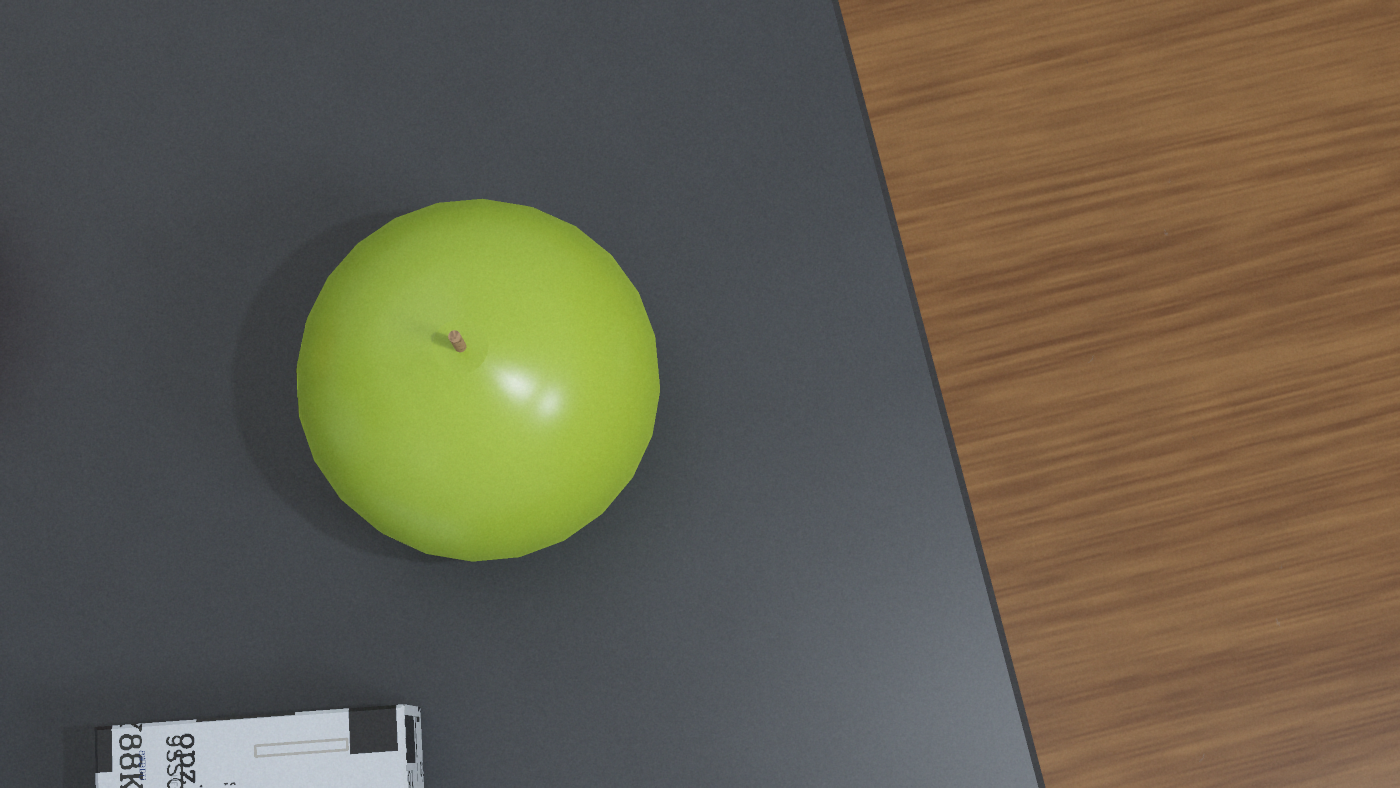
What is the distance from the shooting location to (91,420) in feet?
1.598

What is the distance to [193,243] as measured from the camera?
0.495 meters

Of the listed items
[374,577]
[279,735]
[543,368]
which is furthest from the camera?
[374,577]

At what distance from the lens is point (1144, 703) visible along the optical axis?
128.8 cm

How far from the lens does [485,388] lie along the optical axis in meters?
0.413

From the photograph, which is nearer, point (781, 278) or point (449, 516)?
point (449, 516)

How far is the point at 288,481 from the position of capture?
48.4cm

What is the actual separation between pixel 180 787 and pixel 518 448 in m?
0.112

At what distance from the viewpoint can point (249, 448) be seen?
48.6 centimetres

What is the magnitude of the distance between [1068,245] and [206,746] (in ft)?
3.219

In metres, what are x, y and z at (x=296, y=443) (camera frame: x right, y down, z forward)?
(-0.098, 0.012, 0.486)

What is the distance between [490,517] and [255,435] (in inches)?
3.57

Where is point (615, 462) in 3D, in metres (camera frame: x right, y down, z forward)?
(-0.018, 0.015, 0.432)

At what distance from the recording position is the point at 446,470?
1.365 feet

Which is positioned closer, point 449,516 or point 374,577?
point 449,516

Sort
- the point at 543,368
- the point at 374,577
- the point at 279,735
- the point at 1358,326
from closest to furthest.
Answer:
the point at 543,368, the point at 279,735, the point at 374,577, the point at 1358,326

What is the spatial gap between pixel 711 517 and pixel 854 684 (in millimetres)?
52

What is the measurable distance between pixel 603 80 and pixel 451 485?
13.2cm

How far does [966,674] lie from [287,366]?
0.591ft

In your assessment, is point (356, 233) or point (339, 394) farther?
point (356, 233)

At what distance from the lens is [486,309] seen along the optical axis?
416mm

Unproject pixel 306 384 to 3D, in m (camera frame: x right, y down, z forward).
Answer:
(-0.085, -0.002, 0.432)

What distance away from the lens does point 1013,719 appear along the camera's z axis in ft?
1.555
